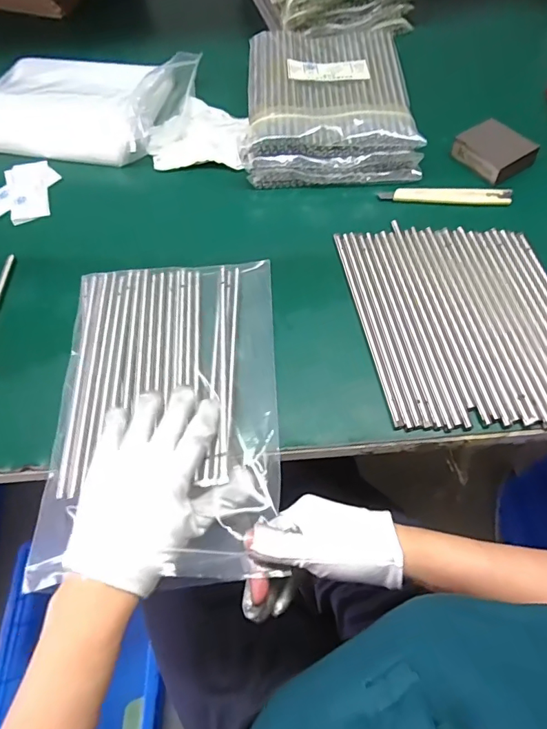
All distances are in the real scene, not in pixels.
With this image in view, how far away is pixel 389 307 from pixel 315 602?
0.328m

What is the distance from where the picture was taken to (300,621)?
0.506 m

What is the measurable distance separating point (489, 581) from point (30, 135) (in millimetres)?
671

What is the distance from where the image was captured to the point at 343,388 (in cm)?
41.9

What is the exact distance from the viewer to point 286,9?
59.2cm

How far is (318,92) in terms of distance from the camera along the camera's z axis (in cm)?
53.8

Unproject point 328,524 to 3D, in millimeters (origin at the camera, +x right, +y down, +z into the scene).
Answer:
(41, 119, 348)

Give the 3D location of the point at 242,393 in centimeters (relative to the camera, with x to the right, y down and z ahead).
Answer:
(-2.8, 2.6, 41.6)

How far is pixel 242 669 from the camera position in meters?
0.478

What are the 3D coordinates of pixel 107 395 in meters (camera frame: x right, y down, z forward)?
(-0.146, 0.027, 0.412)

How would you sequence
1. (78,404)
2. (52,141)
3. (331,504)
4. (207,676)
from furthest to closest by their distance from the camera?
(52,141)
(207,676)
(78,404)
(331,504)

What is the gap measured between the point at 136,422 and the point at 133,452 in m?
0.029

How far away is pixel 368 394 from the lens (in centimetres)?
41.4

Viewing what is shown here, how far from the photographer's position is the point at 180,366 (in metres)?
0.432

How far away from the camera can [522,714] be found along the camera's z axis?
0.196 meters

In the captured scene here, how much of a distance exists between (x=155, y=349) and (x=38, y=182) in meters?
0.291

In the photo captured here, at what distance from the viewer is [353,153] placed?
20.07 inches

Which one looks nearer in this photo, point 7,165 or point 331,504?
point 331,504

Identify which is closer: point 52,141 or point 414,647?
point 414,647

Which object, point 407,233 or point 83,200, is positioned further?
point 83,200

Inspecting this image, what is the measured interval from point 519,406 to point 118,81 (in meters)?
0.591

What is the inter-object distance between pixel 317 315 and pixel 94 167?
34.2 centimetres

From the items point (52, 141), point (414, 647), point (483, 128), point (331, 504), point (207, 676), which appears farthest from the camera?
point (52, 141)
